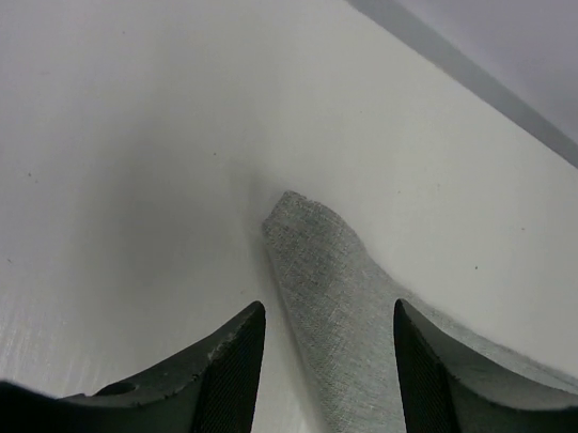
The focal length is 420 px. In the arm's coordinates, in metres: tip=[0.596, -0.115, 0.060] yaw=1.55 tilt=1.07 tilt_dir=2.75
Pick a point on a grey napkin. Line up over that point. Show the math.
Grey napkin: pixel (339, 295)
Going straight down, the gripper lands at: (272, 303)
Offset right in the image: about 0.026 m
Offset up in the image: about 0.003 m
Image right, in the arm's axes = (cos(yaw), sin(yaw)) = (cos(1.55), sin(1.55)) = (0.021, 1.000)
Image up, in the arm's axes = (-sin(yaw), cos(yaw)) = (-1.000, 0.021)
Move = offset right * image right + offset up * image up = 0.026 * (0.021, 1.000) + 0.003 * (-1.000, 0.021) = (-0.002, 0.026) m
Target = tip + move = (0.596, -0.115) + (-0.002, 0.026) = (0.594, -0.089) m
Length of the move = sqrt((-0.002)^2 + 0.026^2) = 0.026 m
Already lined up (within 0.02 m)? 0.026 >= 0.02, so no
